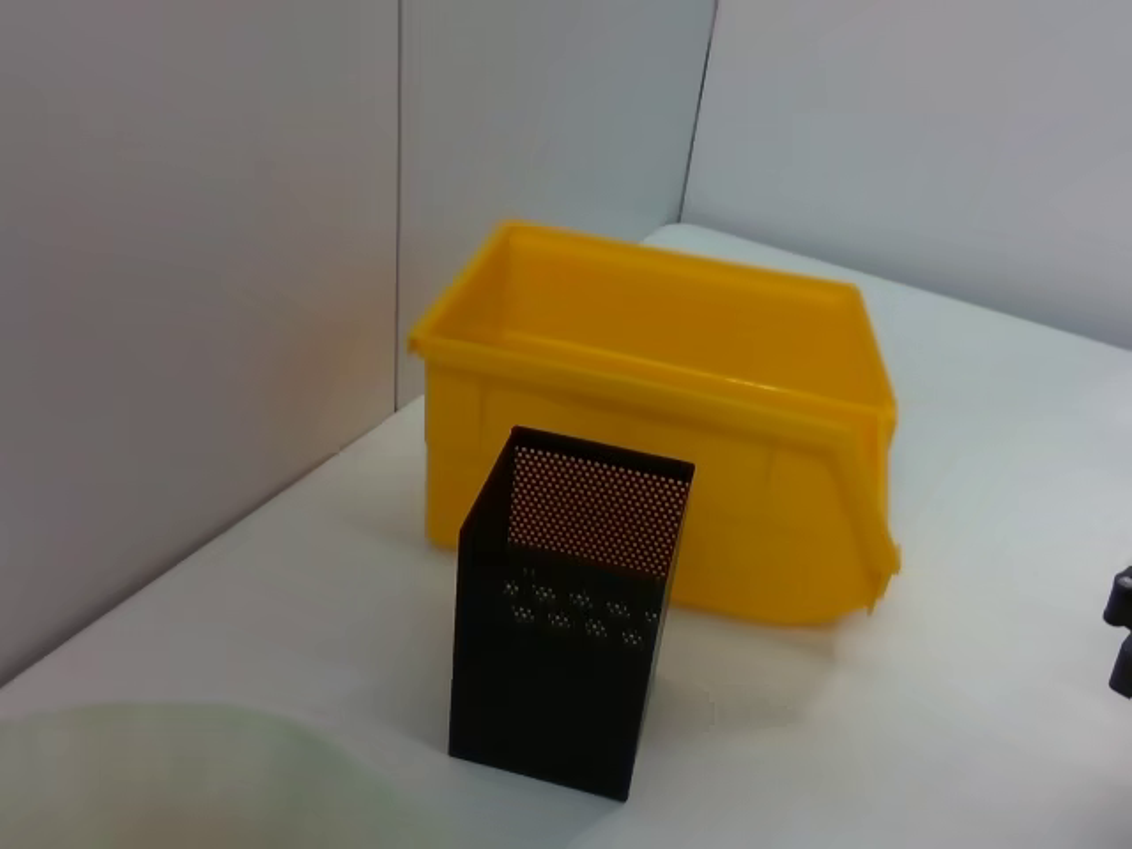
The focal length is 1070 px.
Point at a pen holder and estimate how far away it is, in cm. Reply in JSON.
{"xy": [566, 637], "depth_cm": 37.5}
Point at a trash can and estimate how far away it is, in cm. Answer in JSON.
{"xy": [673, 443], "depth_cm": 45.2}
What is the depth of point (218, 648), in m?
0.460
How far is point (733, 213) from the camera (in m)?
0.910
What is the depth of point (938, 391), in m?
0.711
